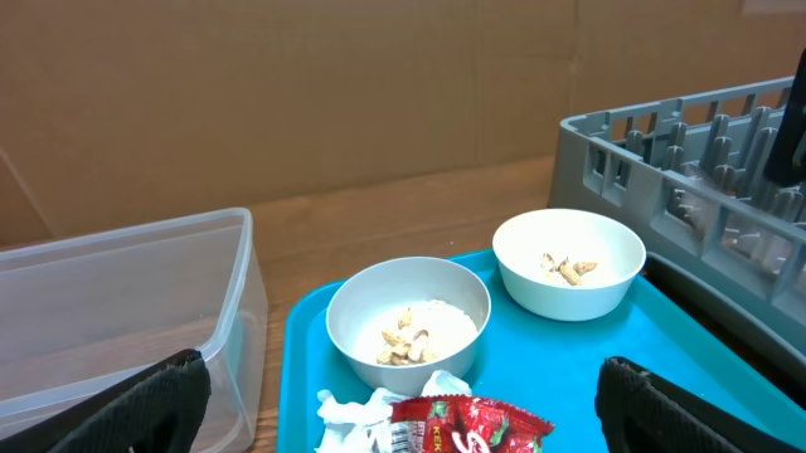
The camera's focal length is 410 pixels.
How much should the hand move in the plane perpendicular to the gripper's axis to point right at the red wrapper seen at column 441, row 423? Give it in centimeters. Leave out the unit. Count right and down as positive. [1.9, 9.7]
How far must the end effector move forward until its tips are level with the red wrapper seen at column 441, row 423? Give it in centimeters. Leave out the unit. 6.3
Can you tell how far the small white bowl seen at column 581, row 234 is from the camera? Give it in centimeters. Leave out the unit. 38.8
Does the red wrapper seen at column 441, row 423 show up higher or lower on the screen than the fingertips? lower
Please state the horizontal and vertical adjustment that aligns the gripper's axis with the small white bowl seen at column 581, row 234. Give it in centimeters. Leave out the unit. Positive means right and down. [16.9, 10.4]
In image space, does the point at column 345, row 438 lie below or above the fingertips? below
